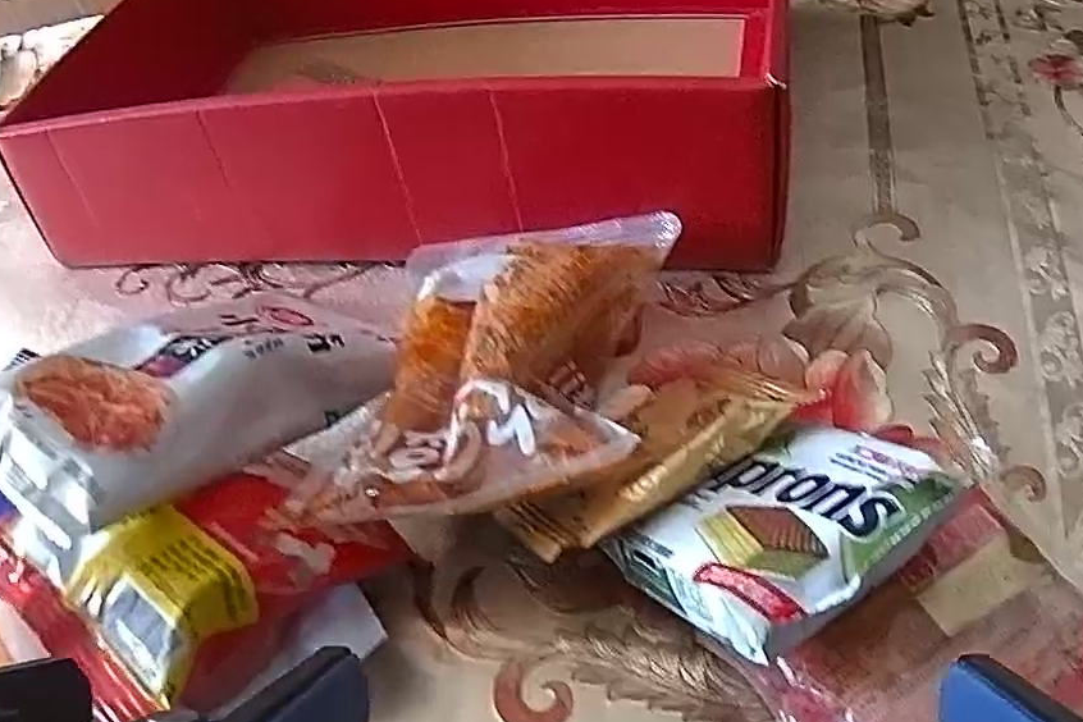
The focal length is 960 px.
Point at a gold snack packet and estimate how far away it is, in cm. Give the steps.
Position in the image: (694, 426)
Edges: (515, 533), (772, 380)
Size in the image = √((772 − 515)² + (533 − 380)²) = 299 px
Physical size ≈ 7.2 cm
Depth = focal length × physical size / size in the image = 960 × 7.2 / 299 = 23.1 cm
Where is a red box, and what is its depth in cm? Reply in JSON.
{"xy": [516, 17], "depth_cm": 40.7}
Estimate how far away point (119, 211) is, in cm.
29.8
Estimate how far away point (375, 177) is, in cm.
27.7
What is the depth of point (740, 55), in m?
0.371
